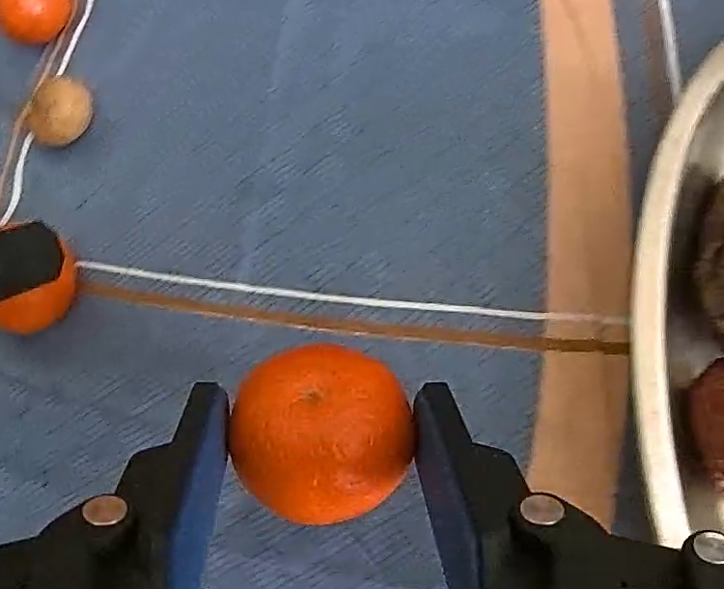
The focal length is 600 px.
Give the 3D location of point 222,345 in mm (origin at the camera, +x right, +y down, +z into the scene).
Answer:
(-40, 15, 170)

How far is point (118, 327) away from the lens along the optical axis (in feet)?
0.577

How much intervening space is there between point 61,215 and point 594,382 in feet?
0.597

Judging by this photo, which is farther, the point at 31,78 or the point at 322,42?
the point at 31,78

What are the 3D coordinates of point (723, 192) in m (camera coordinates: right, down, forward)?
(0.103, -0.026, 0.143)

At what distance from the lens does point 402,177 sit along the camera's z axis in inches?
6.87

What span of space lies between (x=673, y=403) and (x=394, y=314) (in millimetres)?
79

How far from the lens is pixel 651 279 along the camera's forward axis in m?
0.126

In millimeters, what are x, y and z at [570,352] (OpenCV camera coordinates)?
(57, 16, 155)

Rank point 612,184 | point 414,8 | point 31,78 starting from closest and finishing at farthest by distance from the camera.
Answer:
point 612,184
point 414,8
point 31,78

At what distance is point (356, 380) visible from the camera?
103 mm

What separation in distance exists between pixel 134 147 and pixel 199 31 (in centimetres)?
5.2

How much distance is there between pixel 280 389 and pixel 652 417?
0.080 metres

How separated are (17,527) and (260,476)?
0.400 feet

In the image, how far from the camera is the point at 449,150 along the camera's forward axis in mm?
174

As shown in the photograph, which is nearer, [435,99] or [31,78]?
[435,99]

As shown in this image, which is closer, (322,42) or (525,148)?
(525,148)

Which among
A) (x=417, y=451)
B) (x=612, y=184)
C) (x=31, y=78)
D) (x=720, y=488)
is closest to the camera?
(x=417, y=451)

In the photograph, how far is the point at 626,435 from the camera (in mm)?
146

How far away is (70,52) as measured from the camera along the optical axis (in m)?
0.213

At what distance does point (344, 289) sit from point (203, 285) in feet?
0.142

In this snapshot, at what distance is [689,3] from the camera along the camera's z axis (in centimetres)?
17.0

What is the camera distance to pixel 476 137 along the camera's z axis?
173mm
